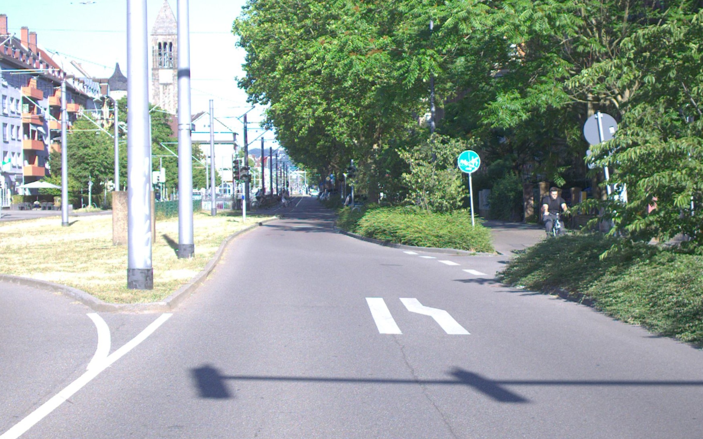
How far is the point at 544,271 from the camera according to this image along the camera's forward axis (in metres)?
23.4

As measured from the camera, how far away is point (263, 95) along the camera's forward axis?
3059 inches

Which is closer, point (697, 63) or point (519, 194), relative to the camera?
point (697, 63)

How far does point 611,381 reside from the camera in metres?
11.7

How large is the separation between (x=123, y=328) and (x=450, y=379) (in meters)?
4.96

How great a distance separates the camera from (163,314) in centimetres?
1723

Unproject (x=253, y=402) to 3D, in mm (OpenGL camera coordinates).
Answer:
(-730, -1356, -10250)

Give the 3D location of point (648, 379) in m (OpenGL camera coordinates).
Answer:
(2.58, -1.38, -11.98)

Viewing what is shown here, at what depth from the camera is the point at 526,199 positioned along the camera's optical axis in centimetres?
6339

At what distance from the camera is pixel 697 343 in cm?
1437

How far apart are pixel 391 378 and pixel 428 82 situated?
35.7 metres

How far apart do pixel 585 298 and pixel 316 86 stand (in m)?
51.8

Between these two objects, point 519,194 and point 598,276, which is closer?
point 598,276

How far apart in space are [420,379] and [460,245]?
80.5 feet

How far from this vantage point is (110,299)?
59.4ft

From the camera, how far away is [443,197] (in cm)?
4054

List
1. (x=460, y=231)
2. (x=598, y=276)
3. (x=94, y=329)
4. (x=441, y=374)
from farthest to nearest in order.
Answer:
(x=460, y=231) > (x=598, y=276) > (x=94, y=329) > (x=441, y=374)

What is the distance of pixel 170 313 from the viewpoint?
1725cm

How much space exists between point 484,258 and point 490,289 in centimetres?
913

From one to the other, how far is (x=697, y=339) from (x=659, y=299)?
2364 mm

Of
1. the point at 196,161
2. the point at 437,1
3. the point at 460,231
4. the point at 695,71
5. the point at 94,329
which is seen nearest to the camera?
the point at 94,329

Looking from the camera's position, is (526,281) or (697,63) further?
(526,281)

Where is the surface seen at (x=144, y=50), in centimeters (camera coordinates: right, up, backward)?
(-301, 245, -2006)
